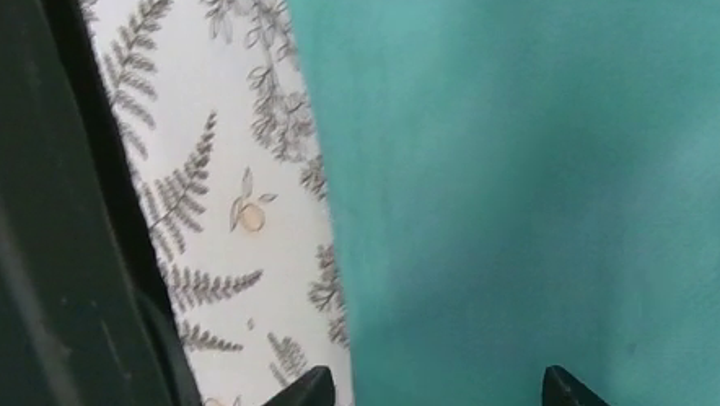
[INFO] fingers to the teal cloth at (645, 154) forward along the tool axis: 0.020 m
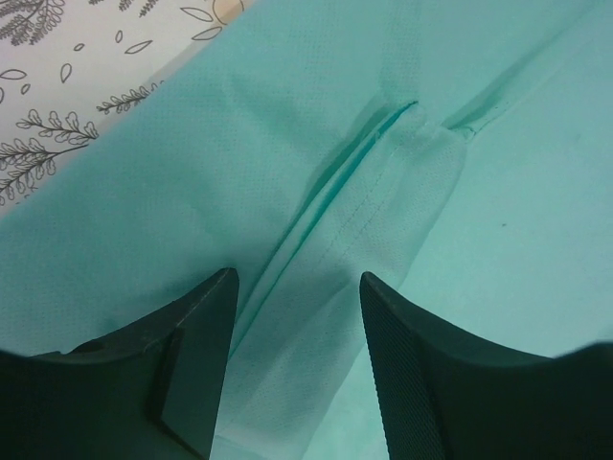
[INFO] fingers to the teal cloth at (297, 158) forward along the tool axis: 0.036 m
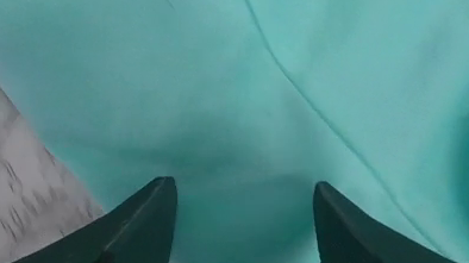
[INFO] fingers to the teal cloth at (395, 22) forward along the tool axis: 0.055 m
